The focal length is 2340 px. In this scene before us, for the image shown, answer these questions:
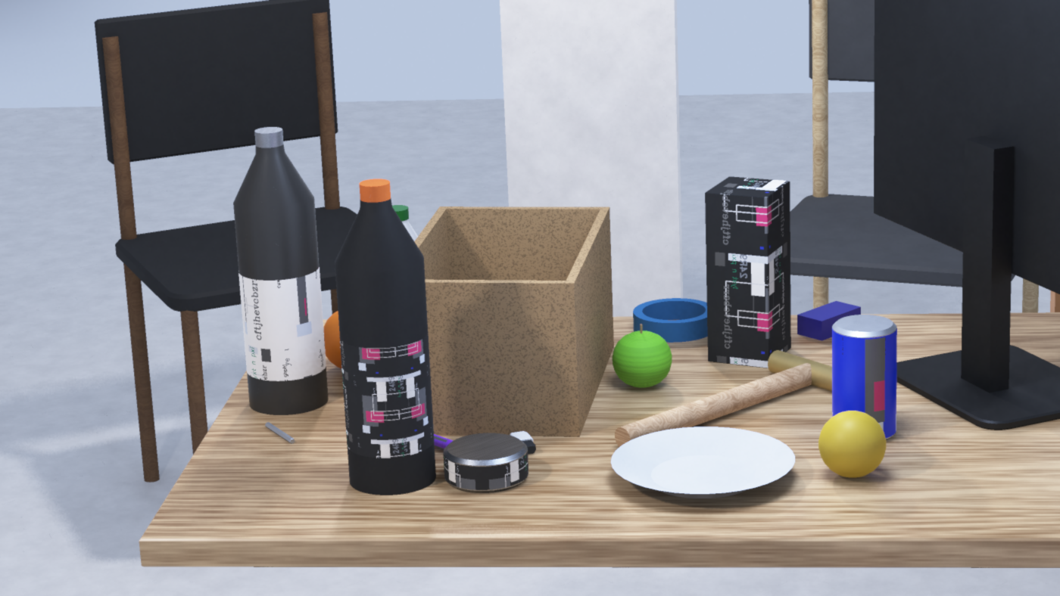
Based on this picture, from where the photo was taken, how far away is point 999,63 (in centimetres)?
245.6

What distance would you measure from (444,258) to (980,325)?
2.037 feet

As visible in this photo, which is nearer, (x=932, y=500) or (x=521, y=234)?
(x=932, y=500)

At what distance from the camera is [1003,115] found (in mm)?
2464

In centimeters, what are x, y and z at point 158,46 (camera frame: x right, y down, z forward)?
(-64.6, -43.8, 407.5)

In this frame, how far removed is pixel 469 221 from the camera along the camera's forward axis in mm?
2726

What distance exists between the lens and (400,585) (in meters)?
3.791

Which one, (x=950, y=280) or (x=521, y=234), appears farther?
(x=950, y=280)

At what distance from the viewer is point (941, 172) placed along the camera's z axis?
259.4 centimetres

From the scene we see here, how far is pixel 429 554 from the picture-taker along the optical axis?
2233 mm

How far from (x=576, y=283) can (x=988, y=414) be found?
0.455m

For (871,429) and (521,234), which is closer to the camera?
(871,429)

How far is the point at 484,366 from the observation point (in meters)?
2.465

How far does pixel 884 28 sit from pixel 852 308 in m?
0.341

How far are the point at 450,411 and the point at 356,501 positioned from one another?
0.199m

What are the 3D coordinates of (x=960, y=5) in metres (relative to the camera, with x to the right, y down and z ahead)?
(0.461, -0.313, 2.508)

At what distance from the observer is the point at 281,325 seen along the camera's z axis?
8.344ft
